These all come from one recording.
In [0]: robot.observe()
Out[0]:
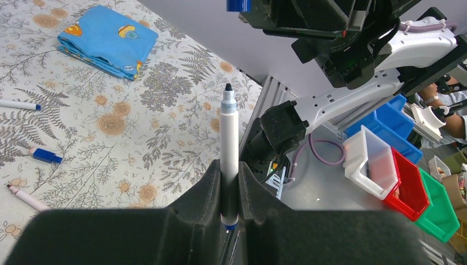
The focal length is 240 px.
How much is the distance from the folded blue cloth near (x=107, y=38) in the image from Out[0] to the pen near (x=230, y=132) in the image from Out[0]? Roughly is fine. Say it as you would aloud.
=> Twenty inches
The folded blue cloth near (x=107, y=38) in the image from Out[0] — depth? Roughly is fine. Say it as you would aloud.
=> Nineteen inches
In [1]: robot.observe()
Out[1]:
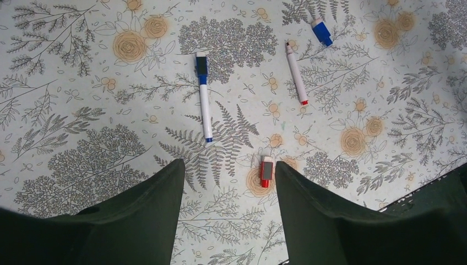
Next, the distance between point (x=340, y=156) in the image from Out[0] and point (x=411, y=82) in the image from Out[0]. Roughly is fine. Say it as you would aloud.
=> Thirteen inches
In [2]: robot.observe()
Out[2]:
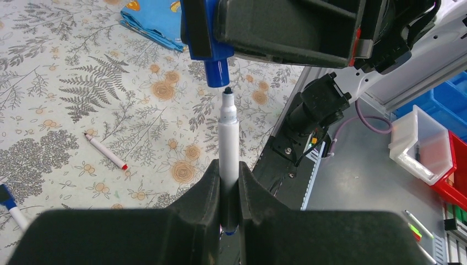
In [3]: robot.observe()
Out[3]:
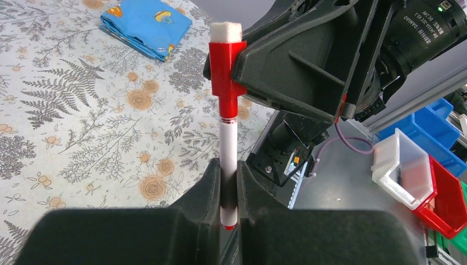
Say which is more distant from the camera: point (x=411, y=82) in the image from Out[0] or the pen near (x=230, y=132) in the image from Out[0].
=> Point (x=411, y=82) in the image from Out[0]
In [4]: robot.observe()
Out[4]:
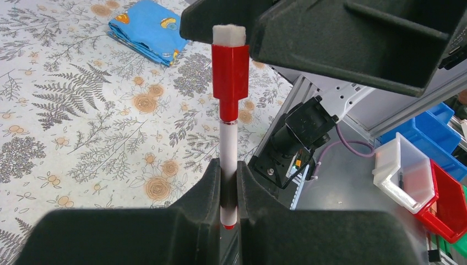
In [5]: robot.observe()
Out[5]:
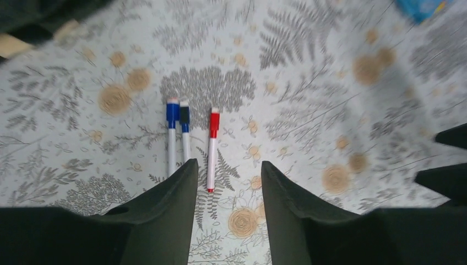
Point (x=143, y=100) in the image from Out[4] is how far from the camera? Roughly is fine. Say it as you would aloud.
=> Eighteen inches
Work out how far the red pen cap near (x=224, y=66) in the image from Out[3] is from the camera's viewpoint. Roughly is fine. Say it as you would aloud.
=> Four inches
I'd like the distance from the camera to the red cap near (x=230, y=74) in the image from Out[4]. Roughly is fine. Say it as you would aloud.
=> Four inches
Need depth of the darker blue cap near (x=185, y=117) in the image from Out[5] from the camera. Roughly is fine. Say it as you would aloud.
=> Twelve inches
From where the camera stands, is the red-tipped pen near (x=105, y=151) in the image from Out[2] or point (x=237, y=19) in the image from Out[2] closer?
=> Point (x=237, y=19) in the image from Out[2]
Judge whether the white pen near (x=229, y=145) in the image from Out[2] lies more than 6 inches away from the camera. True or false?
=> False
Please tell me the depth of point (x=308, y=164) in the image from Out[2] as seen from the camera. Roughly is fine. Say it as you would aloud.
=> Twenty inches
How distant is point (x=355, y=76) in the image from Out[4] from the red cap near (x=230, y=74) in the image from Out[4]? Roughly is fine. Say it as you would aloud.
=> Two inches
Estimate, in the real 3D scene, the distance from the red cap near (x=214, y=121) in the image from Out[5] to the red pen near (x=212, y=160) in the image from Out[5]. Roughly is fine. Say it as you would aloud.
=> Two inches
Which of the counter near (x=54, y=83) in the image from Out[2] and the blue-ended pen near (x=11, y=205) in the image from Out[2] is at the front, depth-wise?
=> The blue-ended pen
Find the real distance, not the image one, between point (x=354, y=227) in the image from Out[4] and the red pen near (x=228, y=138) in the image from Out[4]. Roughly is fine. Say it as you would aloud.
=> Three inches
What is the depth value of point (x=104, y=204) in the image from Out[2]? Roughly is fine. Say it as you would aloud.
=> Fourteen inches
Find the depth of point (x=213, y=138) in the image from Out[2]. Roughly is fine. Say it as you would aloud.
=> Eighteen inches
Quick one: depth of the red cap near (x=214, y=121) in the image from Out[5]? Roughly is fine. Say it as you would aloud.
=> Twelve inches
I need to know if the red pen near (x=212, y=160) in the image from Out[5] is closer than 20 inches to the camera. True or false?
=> True
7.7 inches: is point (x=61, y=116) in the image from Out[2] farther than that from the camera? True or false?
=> True
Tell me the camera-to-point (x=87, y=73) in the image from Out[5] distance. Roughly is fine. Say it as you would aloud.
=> Twelve inches
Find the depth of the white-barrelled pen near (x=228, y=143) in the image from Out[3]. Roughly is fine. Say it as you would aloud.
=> Five inches
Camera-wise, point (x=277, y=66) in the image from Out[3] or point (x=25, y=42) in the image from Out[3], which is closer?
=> Point (x=277, y=66) in the image from Out[3]
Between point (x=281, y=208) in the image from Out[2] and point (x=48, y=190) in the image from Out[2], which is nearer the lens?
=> Point (x=281, y=208) in the image from Out[2]
